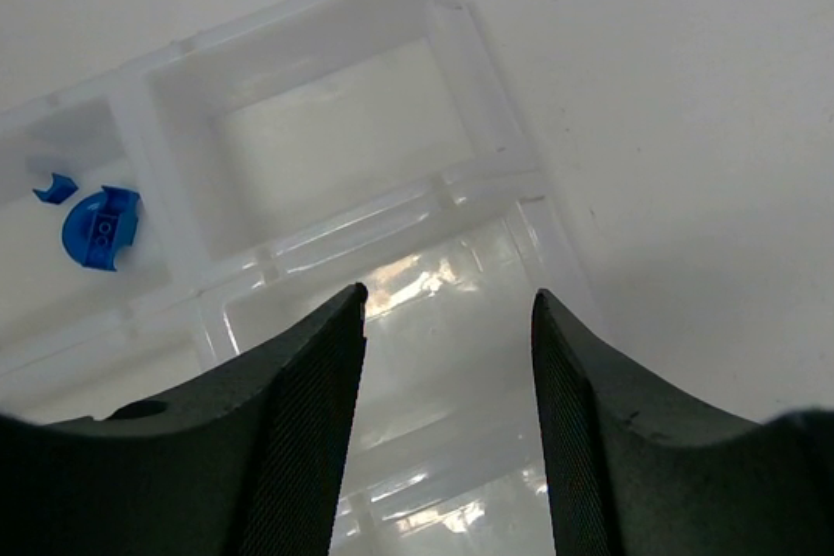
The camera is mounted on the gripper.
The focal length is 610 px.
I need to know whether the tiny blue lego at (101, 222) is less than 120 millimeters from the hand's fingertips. No.
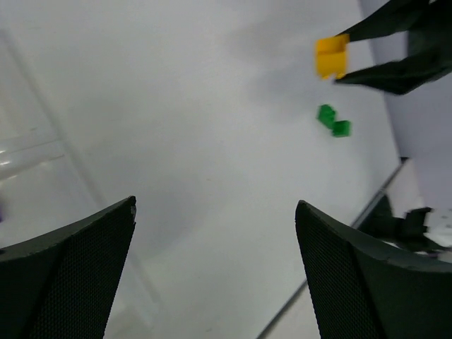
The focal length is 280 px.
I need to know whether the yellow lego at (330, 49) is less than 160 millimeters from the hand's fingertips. No.
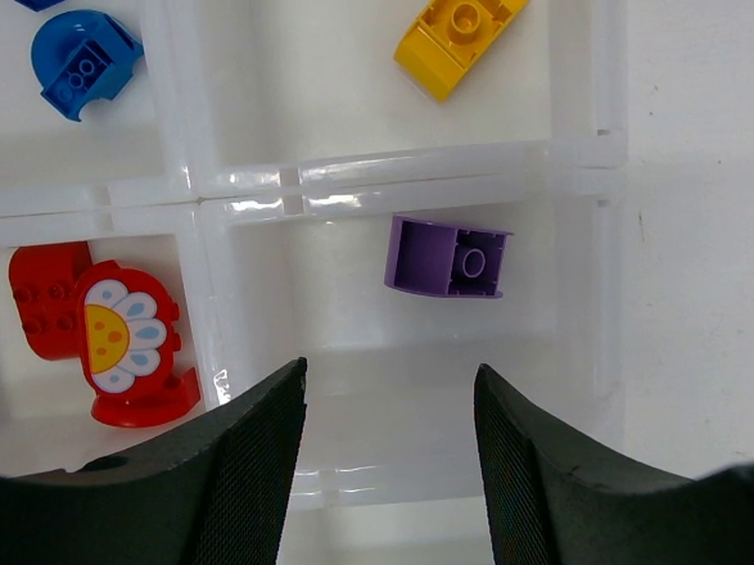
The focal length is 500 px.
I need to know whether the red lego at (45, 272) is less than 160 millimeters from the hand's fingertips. No.
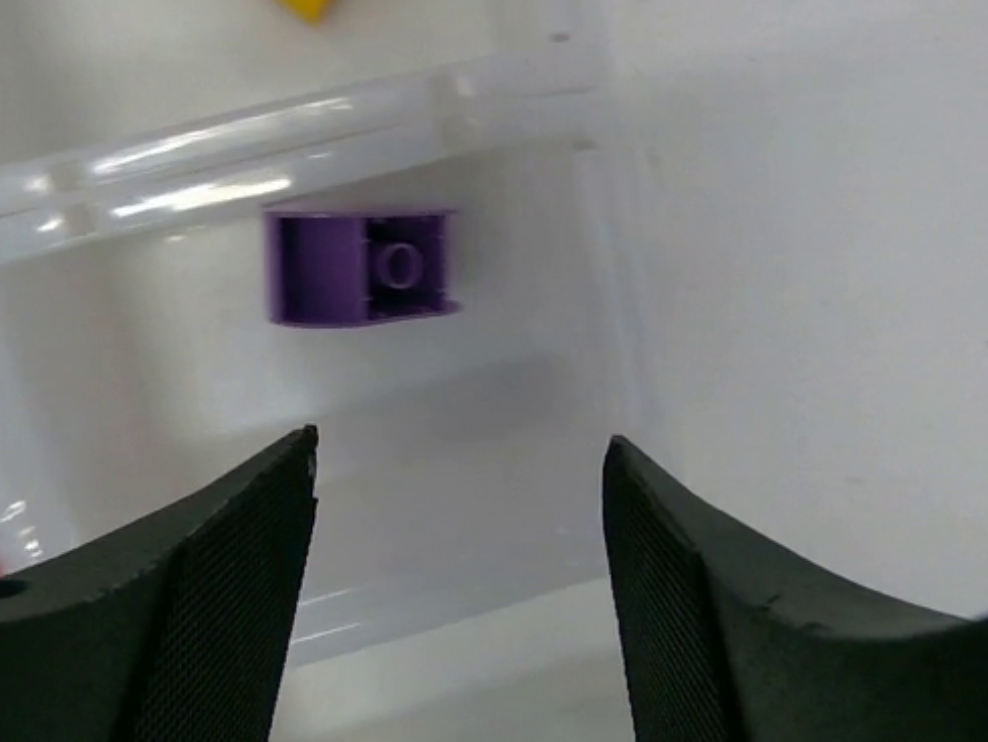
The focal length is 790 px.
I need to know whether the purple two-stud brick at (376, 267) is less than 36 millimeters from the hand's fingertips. No.
